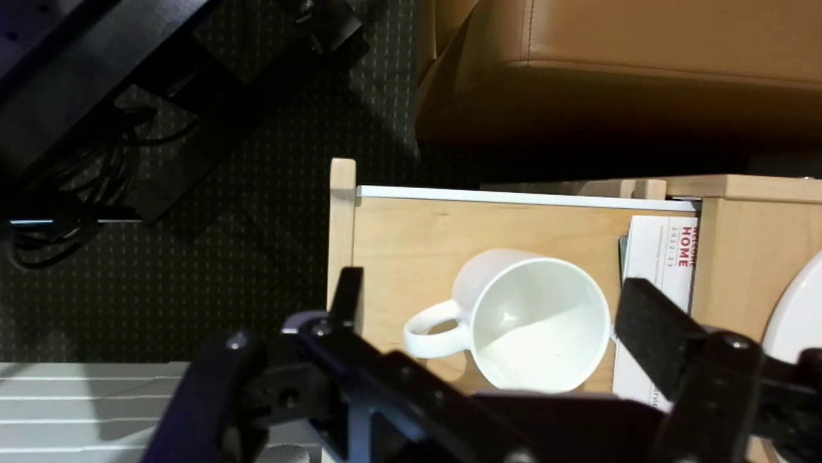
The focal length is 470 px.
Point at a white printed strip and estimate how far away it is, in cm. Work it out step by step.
Position in the image: (367, 191)
Edges: (357, 190), (699, 206)
Apparent size = sqrt((699 - 357)^2 + (206 - 190)^2) = 342 px
Actual size: about 29.1 cm
Depth = focal length * actual size / apparent size = 470 * 29.1 / 342 = 40.0 cm
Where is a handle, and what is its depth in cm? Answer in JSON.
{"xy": [426, 346], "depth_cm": 33.2}
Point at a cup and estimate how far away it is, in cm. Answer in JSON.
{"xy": [526, 306], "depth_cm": 40.3}
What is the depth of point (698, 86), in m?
0.41
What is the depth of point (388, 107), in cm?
107.2
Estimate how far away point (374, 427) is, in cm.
9.5
